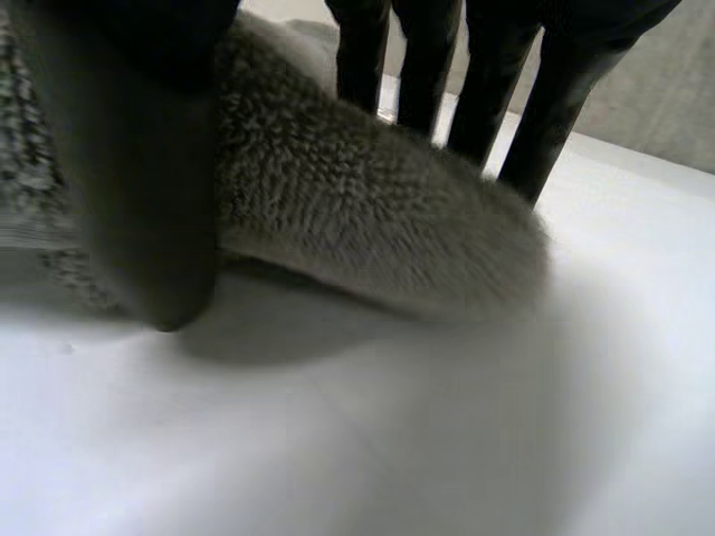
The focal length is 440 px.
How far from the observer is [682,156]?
1.584 ft

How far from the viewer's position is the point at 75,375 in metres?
0.161

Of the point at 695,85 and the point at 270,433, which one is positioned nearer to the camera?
the point at 270,433

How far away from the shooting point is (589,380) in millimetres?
177

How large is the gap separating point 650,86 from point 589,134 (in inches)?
3.11

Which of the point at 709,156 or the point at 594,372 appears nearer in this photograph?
the point at 594,372

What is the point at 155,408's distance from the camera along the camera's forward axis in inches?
6.03

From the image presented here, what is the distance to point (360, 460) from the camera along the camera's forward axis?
0.143m

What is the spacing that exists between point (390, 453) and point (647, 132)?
530 millimetres

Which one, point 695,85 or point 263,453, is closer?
point 263,453

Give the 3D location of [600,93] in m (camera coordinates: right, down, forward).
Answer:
(0.300, -0.208, 0.530)

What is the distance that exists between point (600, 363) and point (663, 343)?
40 mm

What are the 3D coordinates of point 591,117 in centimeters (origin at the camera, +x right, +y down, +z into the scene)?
(29.6, -18.3, 54.3)

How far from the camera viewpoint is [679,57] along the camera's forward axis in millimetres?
467

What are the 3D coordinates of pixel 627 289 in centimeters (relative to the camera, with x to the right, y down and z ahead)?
(14.6, 1.4, 23.3)

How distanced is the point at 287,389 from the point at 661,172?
0.462 m

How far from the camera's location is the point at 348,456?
144 mm

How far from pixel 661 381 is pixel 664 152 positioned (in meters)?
0.425

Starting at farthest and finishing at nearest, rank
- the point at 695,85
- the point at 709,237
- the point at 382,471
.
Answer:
the point at 695,85
the point at 709,237
the point at 382,471

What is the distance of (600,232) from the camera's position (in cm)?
29.2

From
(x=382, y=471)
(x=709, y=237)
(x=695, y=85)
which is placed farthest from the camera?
(x=695, y=85)

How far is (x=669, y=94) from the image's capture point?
479mm

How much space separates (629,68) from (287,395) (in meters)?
0.556
